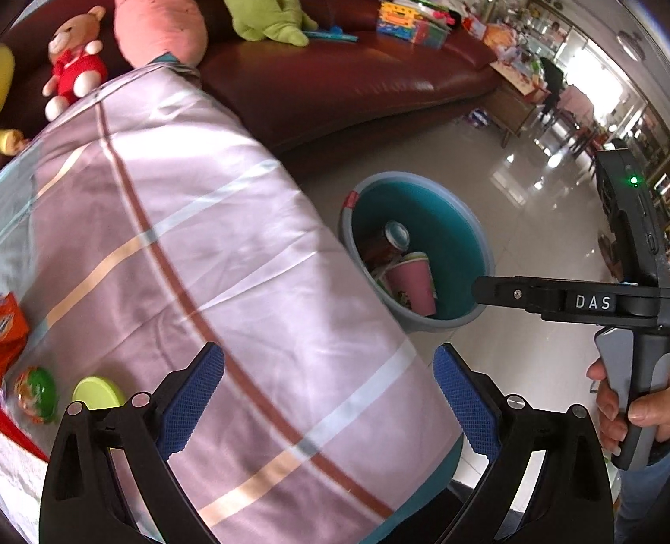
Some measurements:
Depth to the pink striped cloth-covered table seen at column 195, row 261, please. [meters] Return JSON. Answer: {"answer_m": 0.186}
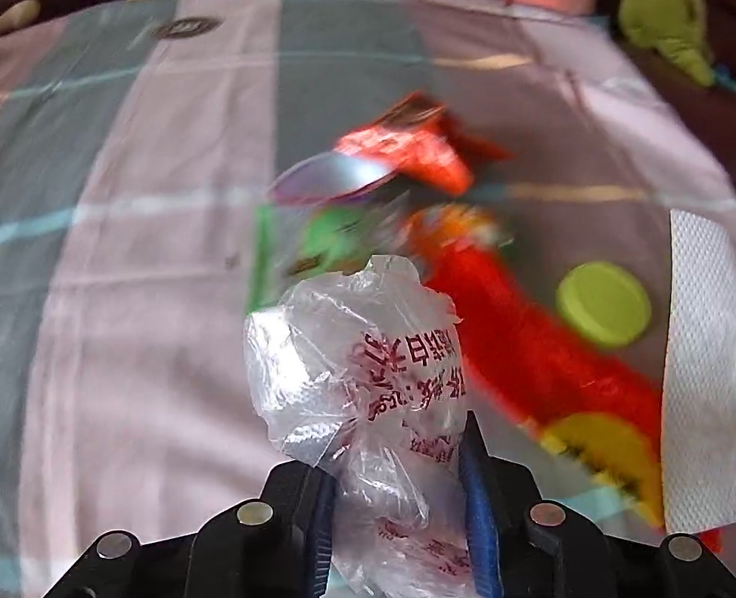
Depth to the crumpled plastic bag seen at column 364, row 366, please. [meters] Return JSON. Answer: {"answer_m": 0.098}
